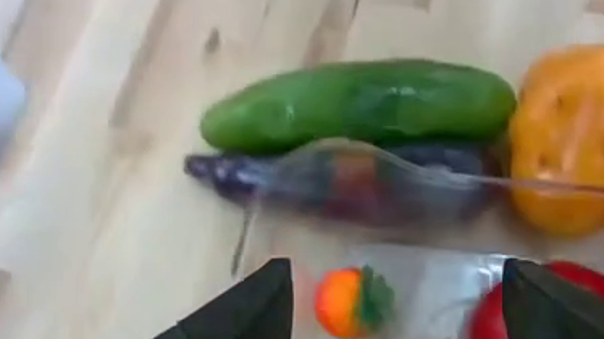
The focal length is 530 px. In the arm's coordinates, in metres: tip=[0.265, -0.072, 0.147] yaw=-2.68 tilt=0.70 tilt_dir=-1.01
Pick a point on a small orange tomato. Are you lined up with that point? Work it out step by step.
Small orange tomato: pixel (351, 302)
Where the gripper would land, going straight down: (400, 336)
Error right in the image ≈ -0.021 m
Error up in the image ≈ 0.012 m
Image right, in the arm's axes = (cos(yaw), sin(yaw)) = (cos(-2.68), sin(-2.68)) = (-0.895, -0.445)
Image up, in the arm's axes = (-sin(yaw), cos(yaw)) = (0.445, -0.895)
Move = error right × image right + error up × image up = -0.021 × (-0.895, -0.445) + 0.012 × (0.445, -0.895) = (0.024, -0.001) m
Target = tip + move = (0.265, -0.072) + (0.024, -0.001) = (0.289, -0.073) m
Distance to move = √(0.024² + (-0.001)²) = 0.024 m
Lined up (within 0.02 m)? 0.024 ≥ 0.02, so no
